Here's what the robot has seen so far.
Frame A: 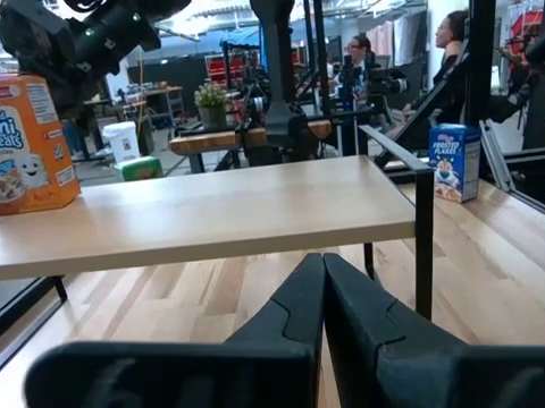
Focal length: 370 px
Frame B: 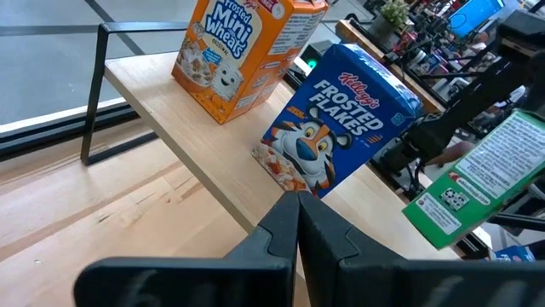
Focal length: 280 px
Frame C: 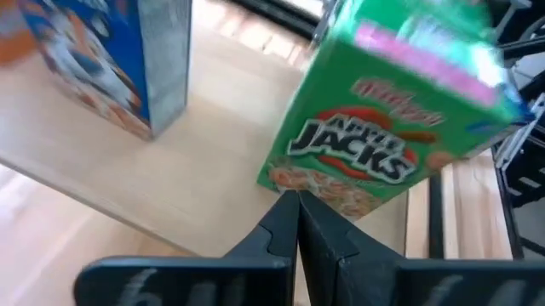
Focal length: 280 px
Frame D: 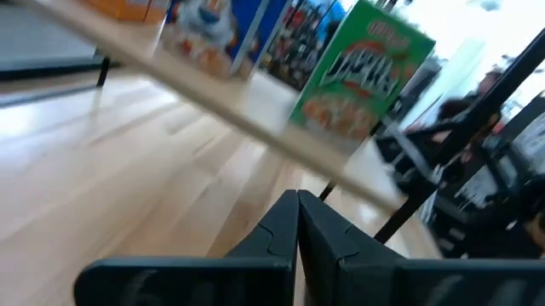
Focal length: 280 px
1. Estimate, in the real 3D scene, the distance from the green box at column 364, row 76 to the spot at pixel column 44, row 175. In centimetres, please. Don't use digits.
Thirty-two centimetres
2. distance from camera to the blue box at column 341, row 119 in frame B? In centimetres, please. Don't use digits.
Twenty centimetres
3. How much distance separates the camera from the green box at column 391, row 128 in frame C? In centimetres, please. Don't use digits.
Twelve centimetres
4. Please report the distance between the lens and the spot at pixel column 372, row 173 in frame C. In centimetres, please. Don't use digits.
Fourteen centimetres
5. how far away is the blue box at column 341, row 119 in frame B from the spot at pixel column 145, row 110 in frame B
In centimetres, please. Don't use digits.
Sixteen centimetres
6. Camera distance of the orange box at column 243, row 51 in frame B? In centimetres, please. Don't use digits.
Twenty-two centimetres
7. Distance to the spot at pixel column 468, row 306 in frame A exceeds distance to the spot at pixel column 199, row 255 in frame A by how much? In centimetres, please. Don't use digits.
Twelve centimetres
